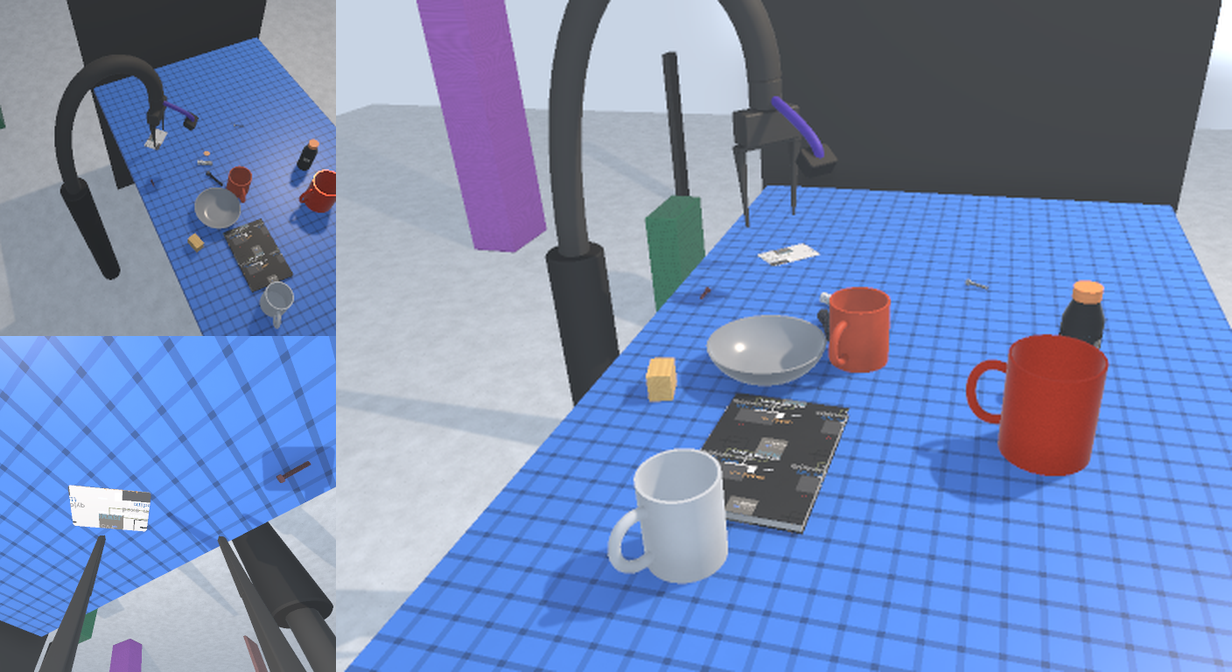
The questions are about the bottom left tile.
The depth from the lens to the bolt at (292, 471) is 198 mm.
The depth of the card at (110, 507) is 210 mm.
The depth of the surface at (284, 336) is 143 mm.
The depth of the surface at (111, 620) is 1888 mm.
